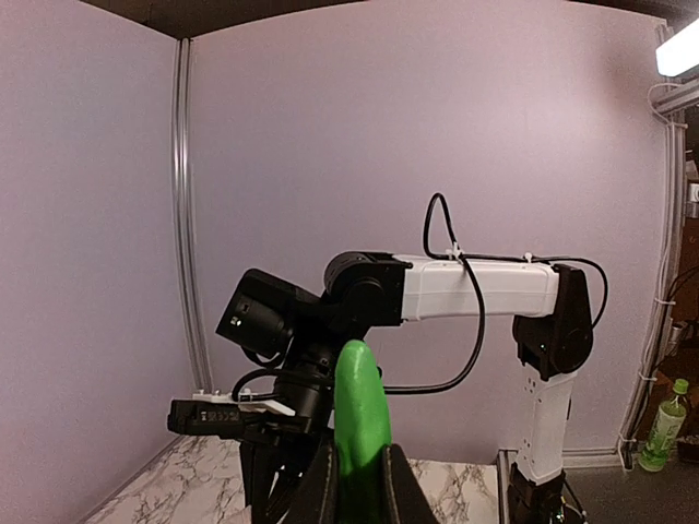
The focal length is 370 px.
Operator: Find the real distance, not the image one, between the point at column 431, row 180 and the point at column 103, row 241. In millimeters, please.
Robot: The distance is about 627 millimeters.
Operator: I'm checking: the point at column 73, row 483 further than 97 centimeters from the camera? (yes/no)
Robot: no
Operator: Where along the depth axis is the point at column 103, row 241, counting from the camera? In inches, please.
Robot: Estimated at 23.0 inches.
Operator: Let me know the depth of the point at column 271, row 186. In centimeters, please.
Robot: Roughly 72.9 centimeters from the viewpoint.
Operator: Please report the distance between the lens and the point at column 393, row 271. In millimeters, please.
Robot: Roughly 315 millimeters.
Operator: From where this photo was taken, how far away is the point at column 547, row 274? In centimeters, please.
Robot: Depth: 34.8 centimeters.
